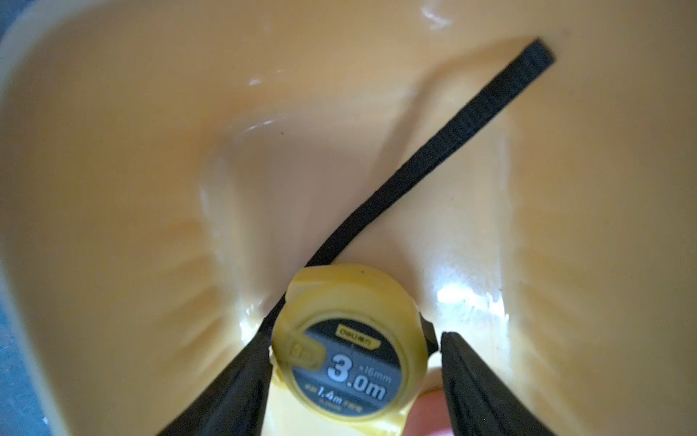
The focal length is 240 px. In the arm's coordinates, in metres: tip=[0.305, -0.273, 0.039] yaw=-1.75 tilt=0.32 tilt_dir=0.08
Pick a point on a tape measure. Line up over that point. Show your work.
Tape measure: at (351, 351)
Going straight down, the gripper lands at: (352, 349)
Offset right in the picture ~ 0.000 m
Offset up in the picture ~ 0.004 m
Picture right, in the arm's axes = (cos(yaw), sin(yaw)) = (cos(-1.75), sin(-1.75)) = (-0.178, -0.984)
Picture up, in the arm's axes = (-sin(yaw), cos(yaw)) = (0.984, -0.178)
Move = offset right * picture right + offset up * picture up = 0.000 * (-0.178, -0.984) + 0.004 * (0.984, -0.178) = (0.004, -0.001) m
Goal = tip + move = (0.305, -0.273) + (0.004, -0.001) = (0.309, -0.274) m
Length of the move = sqrt(0.004**2 + (-0.001)**2) = 0.004 m
Lined up before moving (within 0.02 m)? 0.004 < 0.02, so yes
